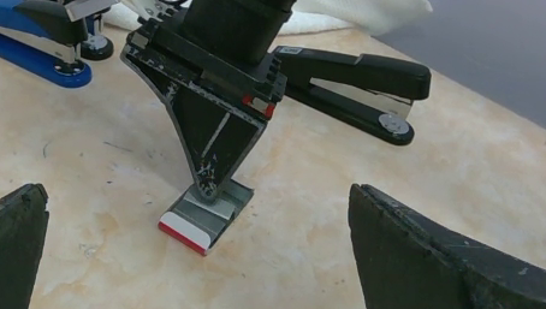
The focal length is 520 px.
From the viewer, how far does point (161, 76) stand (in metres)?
0.32

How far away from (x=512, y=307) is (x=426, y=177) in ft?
1.33

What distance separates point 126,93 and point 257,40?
0.629ft

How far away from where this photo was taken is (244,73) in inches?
11.86

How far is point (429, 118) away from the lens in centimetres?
54.7

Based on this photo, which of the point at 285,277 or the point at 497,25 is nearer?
the point at 285,277

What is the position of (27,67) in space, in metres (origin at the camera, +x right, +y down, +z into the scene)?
(-0.221, -0.078, 0.438)

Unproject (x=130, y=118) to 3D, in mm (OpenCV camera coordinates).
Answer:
(-122, -31, 430)

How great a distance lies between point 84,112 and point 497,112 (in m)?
0.43

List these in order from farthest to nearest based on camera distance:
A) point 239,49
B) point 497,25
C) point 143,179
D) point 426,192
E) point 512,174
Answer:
point 497,25 > point 512,174 > point 426,192 > point 143,179 > point 239,49

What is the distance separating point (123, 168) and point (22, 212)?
0.888 ft

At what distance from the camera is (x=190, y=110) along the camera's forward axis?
1.070 ft

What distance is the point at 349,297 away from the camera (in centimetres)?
35.8

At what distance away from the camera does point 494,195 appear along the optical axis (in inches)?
18.85

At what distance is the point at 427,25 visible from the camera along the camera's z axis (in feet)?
2.26

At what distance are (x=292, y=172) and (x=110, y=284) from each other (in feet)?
0.59

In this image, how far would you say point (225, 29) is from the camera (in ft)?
0.97

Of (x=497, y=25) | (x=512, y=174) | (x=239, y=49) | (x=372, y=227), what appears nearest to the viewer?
(x=372, y=227)

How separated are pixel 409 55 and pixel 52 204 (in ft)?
1.73

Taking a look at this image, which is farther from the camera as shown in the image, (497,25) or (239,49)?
(497,25)

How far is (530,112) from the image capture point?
66.5 cm

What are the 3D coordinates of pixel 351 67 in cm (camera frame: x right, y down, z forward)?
(6.9, -7.9, 48.3)
